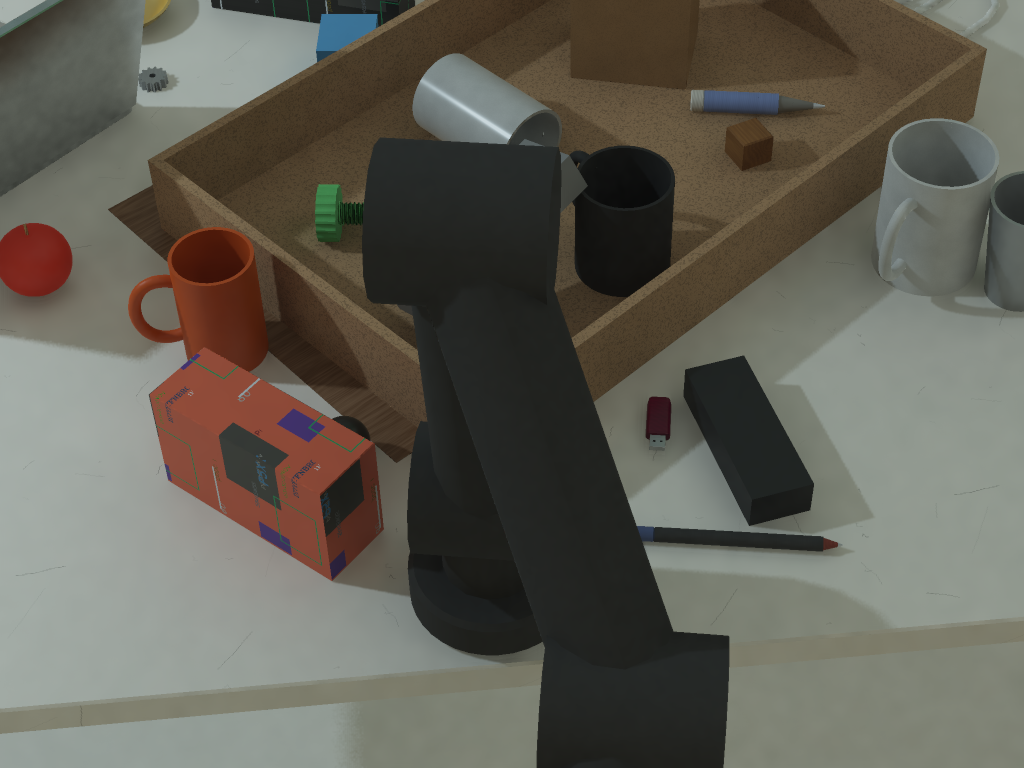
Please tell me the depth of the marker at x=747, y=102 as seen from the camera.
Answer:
5.6 feet
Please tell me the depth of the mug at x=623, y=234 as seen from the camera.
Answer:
5.0 feet
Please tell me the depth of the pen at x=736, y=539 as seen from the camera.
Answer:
4.5 feet
